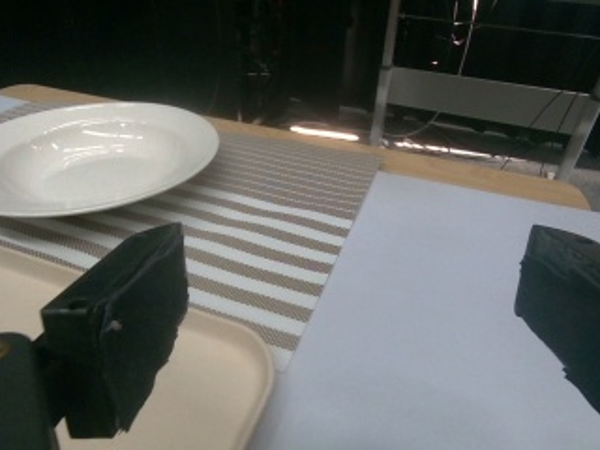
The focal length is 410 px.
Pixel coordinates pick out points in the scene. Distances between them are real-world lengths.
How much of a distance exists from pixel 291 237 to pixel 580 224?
24.6 cm

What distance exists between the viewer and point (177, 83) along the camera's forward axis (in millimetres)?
1533

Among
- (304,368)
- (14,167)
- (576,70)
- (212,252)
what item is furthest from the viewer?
(576,70)

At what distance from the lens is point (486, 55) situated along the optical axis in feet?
5.49

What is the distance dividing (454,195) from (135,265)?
0.34 m

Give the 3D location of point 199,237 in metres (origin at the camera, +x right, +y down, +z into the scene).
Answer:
(-0.075, 0.009, 0.309)

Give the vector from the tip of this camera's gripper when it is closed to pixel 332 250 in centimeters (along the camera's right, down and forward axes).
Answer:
(1.3, 1.2, 19.0)

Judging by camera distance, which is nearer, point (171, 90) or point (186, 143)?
point (186, 143)

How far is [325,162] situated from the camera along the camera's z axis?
41.7 cm

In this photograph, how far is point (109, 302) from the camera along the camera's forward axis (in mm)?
63

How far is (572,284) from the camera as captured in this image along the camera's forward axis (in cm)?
7.5

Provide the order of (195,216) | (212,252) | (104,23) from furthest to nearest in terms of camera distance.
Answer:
(104,23), (195,216), (212,252)

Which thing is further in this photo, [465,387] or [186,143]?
[186,143]

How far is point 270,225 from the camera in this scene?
12.73 inches

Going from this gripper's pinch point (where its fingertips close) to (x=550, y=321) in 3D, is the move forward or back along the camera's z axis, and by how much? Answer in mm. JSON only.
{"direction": "back", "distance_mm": 31}

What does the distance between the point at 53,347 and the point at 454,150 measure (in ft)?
6.51

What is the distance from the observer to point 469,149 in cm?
189.1

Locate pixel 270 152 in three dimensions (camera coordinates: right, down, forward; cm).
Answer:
(-3.0, -7.6, 43.0)

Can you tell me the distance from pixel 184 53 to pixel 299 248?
4.632 ft

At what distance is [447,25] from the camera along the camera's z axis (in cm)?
160.4

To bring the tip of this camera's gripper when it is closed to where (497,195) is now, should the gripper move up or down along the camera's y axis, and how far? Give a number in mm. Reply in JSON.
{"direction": "up", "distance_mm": 34}

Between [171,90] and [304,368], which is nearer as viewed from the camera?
[304,368]

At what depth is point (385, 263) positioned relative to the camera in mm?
291

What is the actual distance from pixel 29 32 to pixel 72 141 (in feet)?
3.41

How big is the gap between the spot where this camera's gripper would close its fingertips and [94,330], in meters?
0.07

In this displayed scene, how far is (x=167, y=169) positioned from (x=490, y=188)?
0.32m

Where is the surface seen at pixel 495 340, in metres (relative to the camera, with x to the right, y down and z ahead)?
(0.116, 0.068, 0.238)
